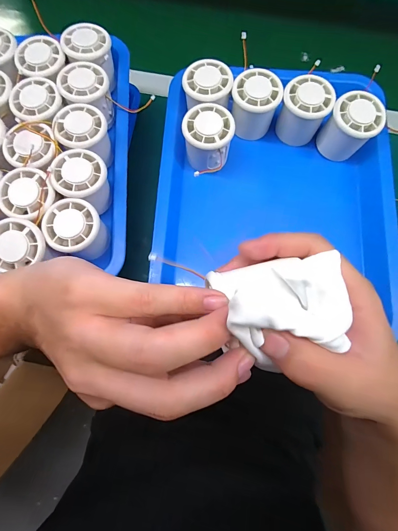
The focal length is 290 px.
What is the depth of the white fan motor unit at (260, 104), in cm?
34.7
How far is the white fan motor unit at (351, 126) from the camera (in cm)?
33.6
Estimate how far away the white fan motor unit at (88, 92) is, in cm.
34.4
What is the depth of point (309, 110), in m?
0.317
